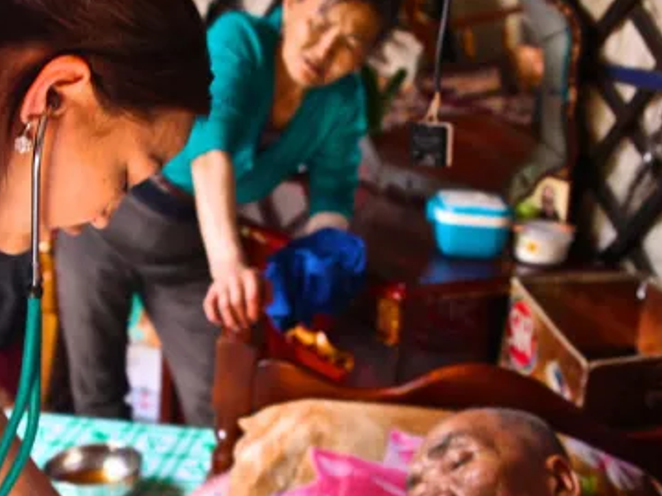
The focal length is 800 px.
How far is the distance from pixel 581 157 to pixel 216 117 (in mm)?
1163

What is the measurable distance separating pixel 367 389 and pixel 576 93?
3.56 feet

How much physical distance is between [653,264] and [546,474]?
3.50 feet

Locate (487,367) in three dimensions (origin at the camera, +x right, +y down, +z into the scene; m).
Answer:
(0.24, 0.19, 1.29)

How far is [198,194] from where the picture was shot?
4.10 ft

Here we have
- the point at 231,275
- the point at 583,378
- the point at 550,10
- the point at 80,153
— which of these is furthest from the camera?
the point at 550,10

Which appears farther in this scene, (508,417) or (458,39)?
(458,39)

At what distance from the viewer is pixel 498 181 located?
217 centimetres

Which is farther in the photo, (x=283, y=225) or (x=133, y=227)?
(x=283, y=225)

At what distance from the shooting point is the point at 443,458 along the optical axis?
3.56 feet

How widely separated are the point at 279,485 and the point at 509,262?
1019 millimetres

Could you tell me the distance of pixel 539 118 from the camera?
2.10m

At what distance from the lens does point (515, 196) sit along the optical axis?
217cm

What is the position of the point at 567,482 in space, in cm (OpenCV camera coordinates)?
(30, 30, 108)

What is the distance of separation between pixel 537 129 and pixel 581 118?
0.36 feet

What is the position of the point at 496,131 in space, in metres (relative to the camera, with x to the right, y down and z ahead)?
(0.43, -0.30, 2.14)

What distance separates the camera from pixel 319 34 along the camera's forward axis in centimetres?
135

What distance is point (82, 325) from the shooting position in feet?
5.61

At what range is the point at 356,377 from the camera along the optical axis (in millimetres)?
1920

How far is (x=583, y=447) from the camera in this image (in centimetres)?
125

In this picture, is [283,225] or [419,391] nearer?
[419,391]

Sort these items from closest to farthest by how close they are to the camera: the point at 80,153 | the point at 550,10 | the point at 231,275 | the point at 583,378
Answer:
the point at 80,153 < the point at 231,275 < the point at 583,378 < the point at 550,10

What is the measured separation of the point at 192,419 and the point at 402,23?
45.5 inches
